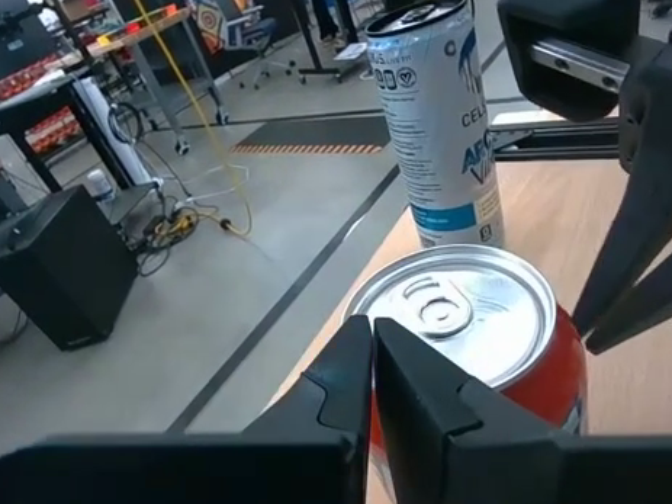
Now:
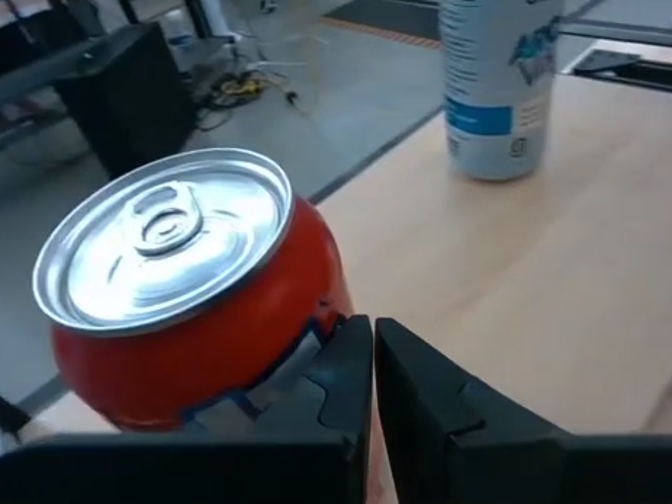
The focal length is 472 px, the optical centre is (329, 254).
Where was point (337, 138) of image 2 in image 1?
[278, 252]
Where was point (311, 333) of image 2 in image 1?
moved
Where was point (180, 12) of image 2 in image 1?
[100, 171]
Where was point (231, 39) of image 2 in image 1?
[155, 185]
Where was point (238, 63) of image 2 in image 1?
[166, 204]
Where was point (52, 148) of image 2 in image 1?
out of view
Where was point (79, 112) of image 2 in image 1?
[13, 288]
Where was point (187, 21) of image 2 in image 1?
[108, 177]
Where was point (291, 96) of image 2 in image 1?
[224, 223]
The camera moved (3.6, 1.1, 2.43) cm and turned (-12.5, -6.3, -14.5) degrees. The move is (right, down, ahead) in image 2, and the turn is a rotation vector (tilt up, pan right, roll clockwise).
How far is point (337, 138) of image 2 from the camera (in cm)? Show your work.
In image 1: (278, 252)
Lens distortion: small
Corrected for the turn = (278, 252) rotated by (12.5, 6.3, 14.5) degrees = (344, 142)
Disparity in x = 344 - 337 = 7 px, too small to triangulate
Estimated depth ≈ 224.4 cm
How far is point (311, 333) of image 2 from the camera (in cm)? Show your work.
In image 1: it moved, so can't triangulate
Estimated depth ≈ 10.5 cm
